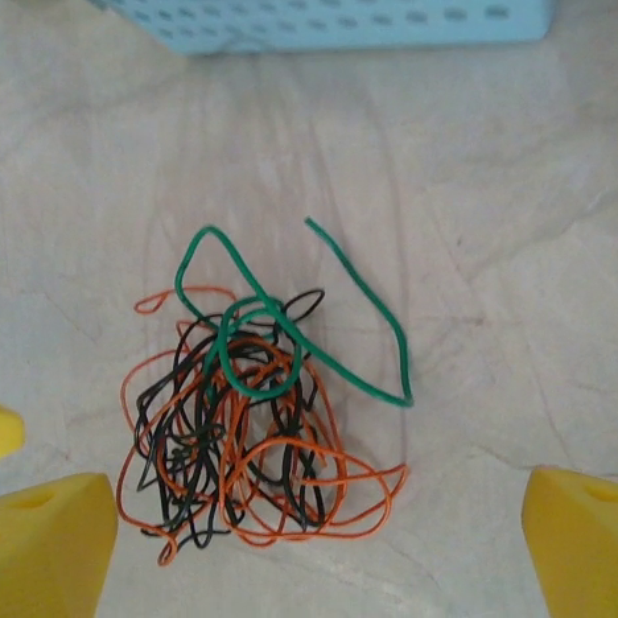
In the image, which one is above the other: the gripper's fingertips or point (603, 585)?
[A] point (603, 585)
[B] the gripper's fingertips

[B]

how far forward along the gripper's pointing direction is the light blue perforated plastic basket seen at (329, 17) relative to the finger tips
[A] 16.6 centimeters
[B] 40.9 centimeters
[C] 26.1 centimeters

[A]

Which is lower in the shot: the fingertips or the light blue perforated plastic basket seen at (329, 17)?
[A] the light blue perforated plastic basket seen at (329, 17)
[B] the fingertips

[B]

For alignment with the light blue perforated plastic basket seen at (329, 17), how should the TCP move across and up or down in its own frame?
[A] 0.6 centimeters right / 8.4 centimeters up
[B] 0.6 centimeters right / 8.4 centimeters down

[A]

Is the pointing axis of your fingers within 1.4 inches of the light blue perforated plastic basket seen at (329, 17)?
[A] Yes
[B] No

[B]

